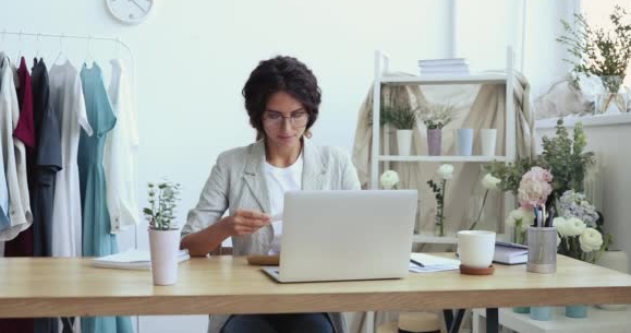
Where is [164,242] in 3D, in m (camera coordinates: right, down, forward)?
(-0.33, 0.17, 1.63)

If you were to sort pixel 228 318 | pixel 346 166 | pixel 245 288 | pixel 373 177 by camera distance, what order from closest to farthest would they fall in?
pixel 245 288 → pixel 228 318 → pixel 346 166 → pixel 373 177

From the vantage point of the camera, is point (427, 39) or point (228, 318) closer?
point (228, 318)

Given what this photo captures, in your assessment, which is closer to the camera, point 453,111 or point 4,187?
point 4,187

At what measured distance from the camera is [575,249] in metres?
2.73

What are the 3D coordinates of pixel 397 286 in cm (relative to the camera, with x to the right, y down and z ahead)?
(18, 27, 166)

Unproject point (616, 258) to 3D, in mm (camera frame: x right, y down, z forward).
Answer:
(1066, 324, 2632)

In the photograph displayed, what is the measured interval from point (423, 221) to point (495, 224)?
371mm

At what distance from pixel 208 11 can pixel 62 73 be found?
97 centimetres

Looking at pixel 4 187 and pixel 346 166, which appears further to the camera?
pixel 4 187

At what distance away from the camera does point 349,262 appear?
5.60 ft

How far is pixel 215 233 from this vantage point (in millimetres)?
2029

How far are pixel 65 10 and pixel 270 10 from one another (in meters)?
1.06

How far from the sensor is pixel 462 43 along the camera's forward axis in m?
4.13

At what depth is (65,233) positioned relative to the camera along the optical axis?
3.15 metres

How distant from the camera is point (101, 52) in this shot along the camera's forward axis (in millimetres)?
3802

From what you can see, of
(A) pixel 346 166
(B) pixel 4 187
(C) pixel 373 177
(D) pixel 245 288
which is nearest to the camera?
(D) pixel 245 288

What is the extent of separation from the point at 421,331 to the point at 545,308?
0.65m

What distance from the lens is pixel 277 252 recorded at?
2237 mm

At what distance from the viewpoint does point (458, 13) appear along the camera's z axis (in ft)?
13.5

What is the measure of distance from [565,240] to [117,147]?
6.23 ft

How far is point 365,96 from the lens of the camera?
13.2 ft

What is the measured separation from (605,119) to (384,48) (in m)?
1.49
